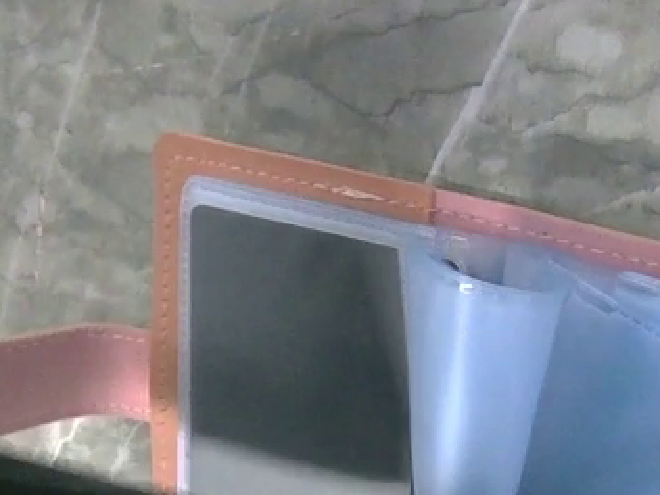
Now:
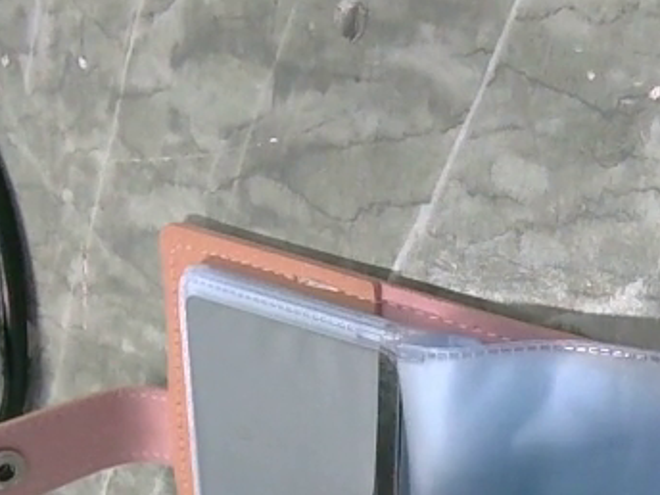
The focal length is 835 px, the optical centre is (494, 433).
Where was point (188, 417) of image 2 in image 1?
[180, 356]
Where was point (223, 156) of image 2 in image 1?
[230, 55]
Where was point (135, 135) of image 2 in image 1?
[118, 41]
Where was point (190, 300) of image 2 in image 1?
[189, 216]
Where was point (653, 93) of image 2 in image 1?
out of view
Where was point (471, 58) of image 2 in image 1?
out of view
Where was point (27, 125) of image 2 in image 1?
out of view
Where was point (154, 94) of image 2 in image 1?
out of view
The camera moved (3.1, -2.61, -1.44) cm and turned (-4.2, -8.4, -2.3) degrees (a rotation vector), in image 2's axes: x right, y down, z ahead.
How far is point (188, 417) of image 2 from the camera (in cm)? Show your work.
Same point in image 1: (180, 356)
Lens distortion: small
With the camera's turn undone = (180, 356) rotated by (4.2, 8.4, 2.3) degrees = (315, 288)
Disparity in y = 288 - 417 = -129 px
Pixels from centre = 288 - 433 = -145 px
Depth = (focal length * move down - pixels from centre * move ahead) / disparity = (835 * (-2.61) - (-145) * (-1.44)) / (-129) = (-2179.35 - 208.8) / (-129) = -2388.15 / (-129) = 18.5 cm
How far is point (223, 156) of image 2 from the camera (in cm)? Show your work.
Same point in image 1: (230, 55)
Lens distortion: small
With the camera's turn undone = (230, 55) rotated by (4.2, 8.4, 2.3) degrees = (369, -15)
Disparity in y = -15 - 156 = -171 px
Pixels from centre = -15 - 433 = -448 px
Depth = (focal length * move down - pixels from centre * move ahead) / disparity = (835 * (-2.61) - (-448) * (-1.44)) / (-171) = (-2179.35 - 645.12) / (-171) = -2824.47 / (-171) = 16.5 cm
